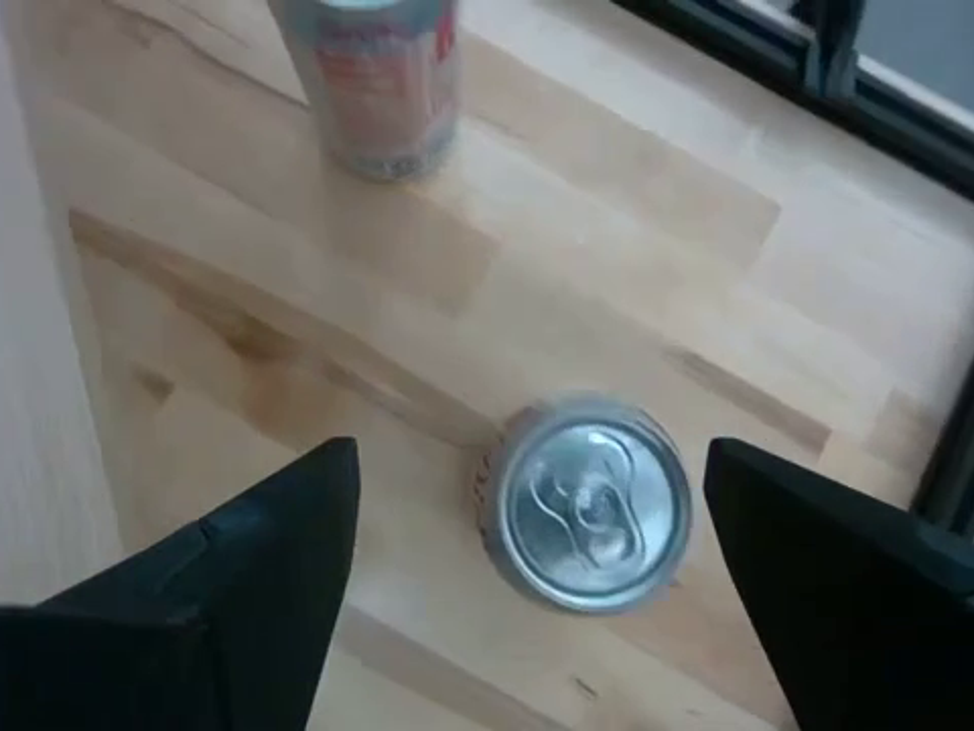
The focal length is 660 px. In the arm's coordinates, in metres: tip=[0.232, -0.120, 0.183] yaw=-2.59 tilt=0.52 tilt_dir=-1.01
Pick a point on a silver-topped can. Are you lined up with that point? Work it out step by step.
Silver-topped can: at (591, 504)
Going straight down, the gripper lands at: (528, 468)
Error right in the picture ≈ 0.018 m
Error up in the picture ≈ -0.010 m
Picture right, in the arm's axes = (cos(yaw), sin(yaw)) = (cos(-2.59), sin(-2.59)) = (-0.852, -0.524)
Picture up, in the arm's axes = (-sin(yaw), cos(yaw)) = (0.524, -0.852)
Move = error right · picture right + error up · picture up = 0.018 · (-0.852, -0.524) + (-0.010) · (0.524, -0.852) = (-0.021, -0.001) m
Target = tip + move = (0.232, -0.120) + (-0.021, -0.001) = (0.211, -0.121) m
Length of the move = √((-0.021)² + (-0.001)²) = 0.021 m
Lined up (within 0.02 m)? 0.021 ≥ 0.02, so no
